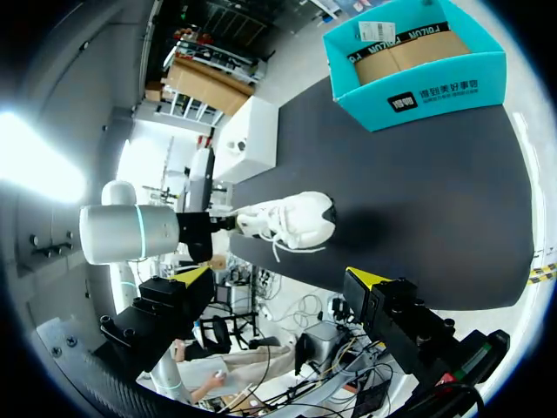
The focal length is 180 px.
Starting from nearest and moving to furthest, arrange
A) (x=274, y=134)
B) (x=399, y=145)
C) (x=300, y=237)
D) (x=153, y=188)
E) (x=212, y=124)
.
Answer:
1. (x=300, y=237)
2. (x=399, y=145)
3. (x=274, y=134)
4. (x=153, y=188)
5. (x=212, y=124)

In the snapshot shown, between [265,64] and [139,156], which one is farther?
[139,156]

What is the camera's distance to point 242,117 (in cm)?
79.1

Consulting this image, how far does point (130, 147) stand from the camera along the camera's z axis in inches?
144.59

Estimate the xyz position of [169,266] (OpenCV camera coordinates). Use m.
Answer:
(-2.837, 1.575, 3.924)

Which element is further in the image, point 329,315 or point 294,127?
point 329,315

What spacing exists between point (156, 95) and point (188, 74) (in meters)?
1.92

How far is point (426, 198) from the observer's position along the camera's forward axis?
28.5 cm

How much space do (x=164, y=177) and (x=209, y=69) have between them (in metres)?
2.56

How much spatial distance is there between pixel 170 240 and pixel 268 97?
9.627 feet

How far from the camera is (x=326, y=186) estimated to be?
0.51 metres

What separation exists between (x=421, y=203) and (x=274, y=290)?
1.81 meters

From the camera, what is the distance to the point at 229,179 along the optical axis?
934 mm

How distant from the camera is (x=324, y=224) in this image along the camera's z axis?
0.29m

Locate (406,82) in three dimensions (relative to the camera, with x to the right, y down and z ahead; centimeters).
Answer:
(21.9, -21.4, 21.0)

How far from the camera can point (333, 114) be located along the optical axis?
510 mm

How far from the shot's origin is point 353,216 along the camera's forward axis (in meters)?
0.43

